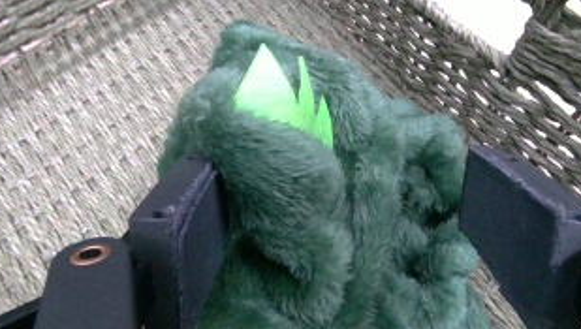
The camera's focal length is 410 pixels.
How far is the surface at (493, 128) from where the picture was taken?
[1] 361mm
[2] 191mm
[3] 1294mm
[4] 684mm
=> [2] 191mm
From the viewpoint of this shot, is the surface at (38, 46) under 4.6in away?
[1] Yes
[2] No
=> [2] No
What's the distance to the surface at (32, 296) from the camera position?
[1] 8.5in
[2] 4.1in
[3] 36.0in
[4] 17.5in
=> [1] 8.5in
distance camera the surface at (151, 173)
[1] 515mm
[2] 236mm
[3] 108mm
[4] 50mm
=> [2] 236mm
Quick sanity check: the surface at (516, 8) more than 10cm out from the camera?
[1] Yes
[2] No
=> [1] Yes
